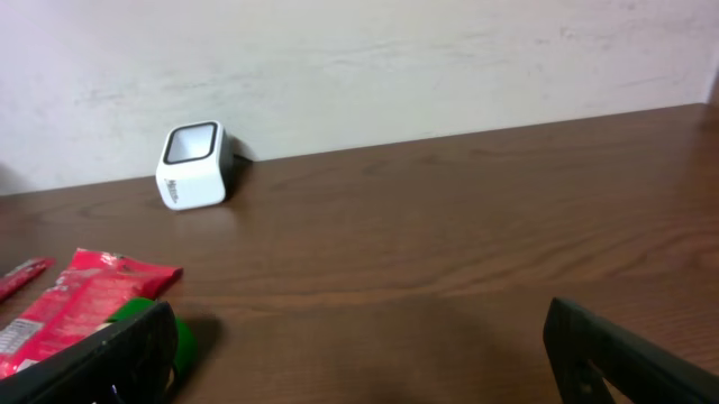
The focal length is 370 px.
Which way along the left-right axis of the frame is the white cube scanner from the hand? Left
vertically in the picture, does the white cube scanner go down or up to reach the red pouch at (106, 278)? Down
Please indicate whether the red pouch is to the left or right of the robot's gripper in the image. Left
